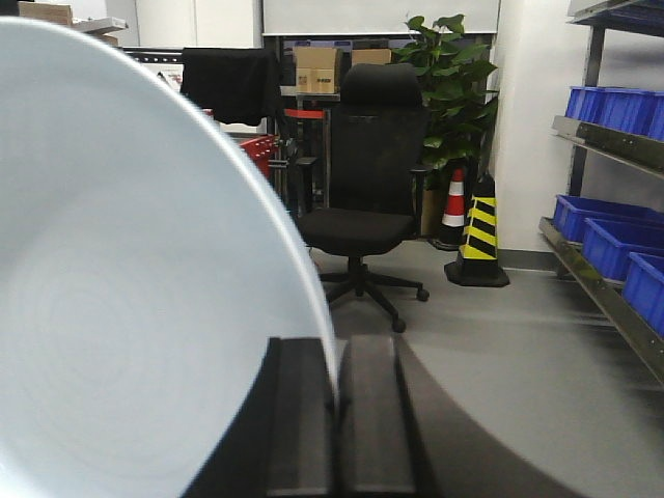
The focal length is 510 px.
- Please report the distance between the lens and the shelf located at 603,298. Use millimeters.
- 1913 mm
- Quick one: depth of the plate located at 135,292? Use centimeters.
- 16.2 cm
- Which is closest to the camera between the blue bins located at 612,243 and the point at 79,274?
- the point at 79,274
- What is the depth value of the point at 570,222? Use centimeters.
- 244.0 cm
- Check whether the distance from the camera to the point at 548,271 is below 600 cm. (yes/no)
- yes
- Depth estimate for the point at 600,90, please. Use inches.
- 86.2 in
